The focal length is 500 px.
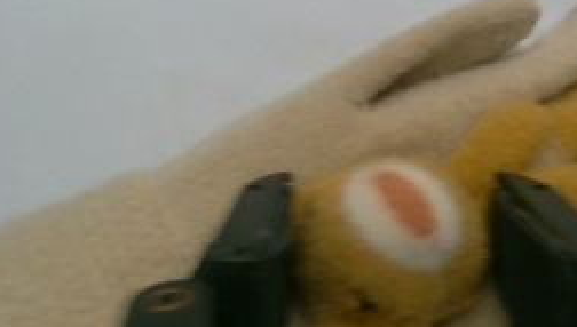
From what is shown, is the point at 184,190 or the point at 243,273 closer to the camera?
the point at 243,273

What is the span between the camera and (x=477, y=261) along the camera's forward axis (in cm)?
8.9

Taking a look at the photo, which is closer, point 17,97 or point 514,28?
point 514,28

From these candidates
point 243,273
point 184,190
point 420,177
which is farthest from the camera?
point 184,190

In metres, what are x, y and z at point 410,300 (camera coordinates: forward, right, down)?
(0.084, 0.021, 0.024)

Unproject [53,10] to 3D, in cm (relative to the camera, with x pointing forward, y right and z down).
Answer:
(20.0, -8.7, -5.7)

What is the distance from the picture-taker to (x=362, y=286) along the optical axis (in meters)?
0.085

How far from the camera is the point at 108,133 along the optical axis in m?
0.170

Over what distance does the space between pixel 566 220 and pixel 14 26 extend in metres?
0.197

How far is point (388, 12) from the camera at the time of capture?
19.0cm

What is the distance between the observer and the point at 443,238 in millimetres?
86

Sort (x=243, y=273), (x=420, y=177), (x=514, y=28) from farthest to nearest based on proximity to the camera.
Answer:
(x=514, y=28) > (x=420, y=177) > (x=243, y=273)

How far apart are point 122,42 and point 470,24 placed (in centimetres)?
12.2

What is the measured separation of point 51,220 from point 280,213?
0.174 ft

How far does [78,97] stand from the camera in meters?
0.178

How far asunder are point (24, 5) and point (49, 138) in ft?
0.210

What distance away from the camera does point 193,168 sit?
4.66 inches

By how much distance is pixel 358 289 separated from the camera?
0.085 meters

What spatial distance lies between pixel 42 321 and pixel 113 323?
1.3 cm

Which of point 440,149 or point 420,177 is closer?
point 420,177

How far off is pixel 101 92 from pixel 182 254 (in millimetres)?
98

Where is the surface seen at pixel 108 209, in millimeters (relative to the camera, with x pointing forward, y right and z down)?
(111, -38, 10)

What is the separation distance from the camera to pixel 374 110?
0.128 meters
